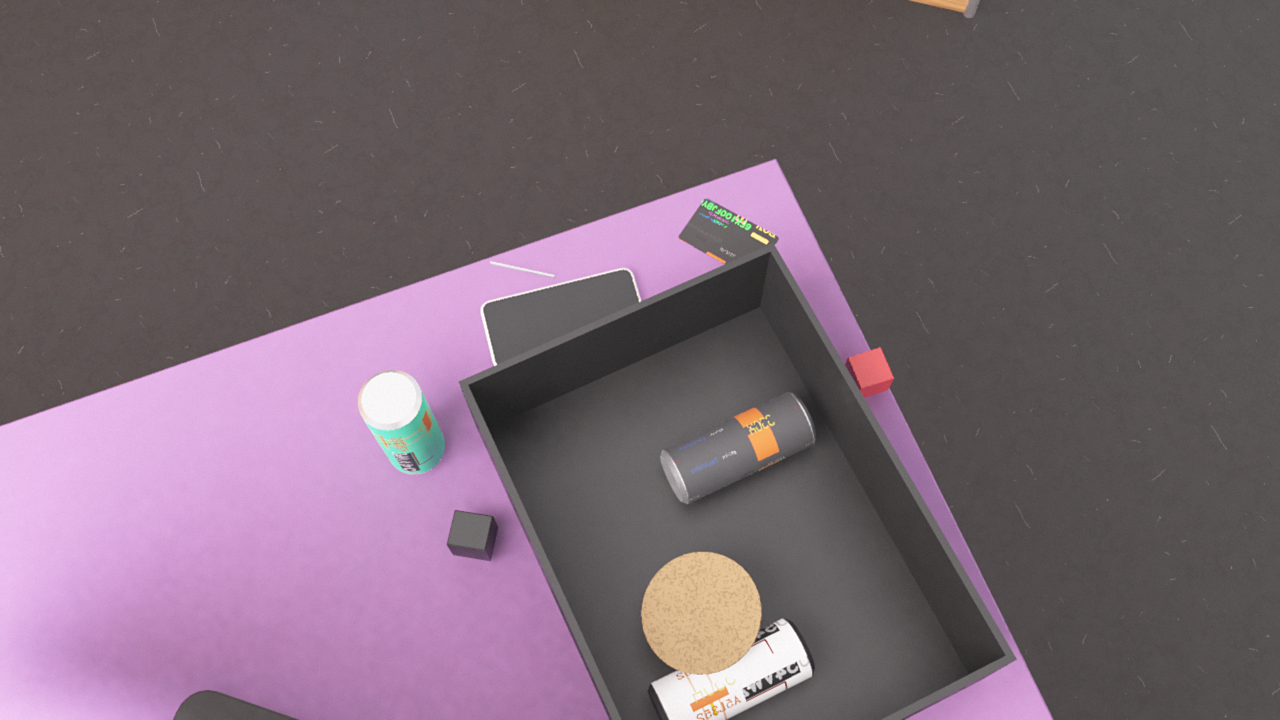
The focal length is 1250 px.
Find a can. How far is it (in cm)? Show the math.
Pixel: (738, 447)
Opposite edges: (668, 480), (809, 414)
Span in the image = √((809 − 668)² + (480 − 414)²) = 156 px
Physical span ≈ 13.9 cm
Distance = focal length × physical span ÷ span in the image = 1250 × 13.9 ÷ 156 = 111.4 cm
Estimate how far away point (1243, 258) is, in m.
2.231
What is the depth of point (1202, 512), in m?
2.058
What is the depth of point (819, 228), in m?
2.262
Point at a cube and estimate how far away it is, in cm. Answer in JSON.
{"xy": [870, 372], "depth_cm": 115.0}
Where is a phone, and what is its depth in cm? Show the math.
Pixel: (554, 311)
Opposite edges: (487, 334), (632, 273)
Span in the image = √((632 − 487)² + (334 − 273)²) = 157 px
Physical span ≈ 15.2 cm
Distance = focal length × physical span ÷ span in the image = 1250 × 15.2 ÷ 157 = 121.0 cm
